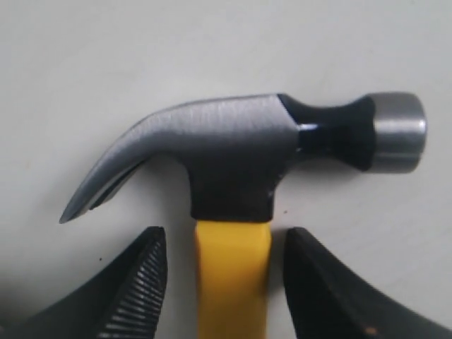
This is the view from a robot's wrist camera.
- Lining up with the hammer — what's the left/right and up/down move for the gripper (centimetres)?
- Right by 0.4 cm, then up by 4.0 cm.
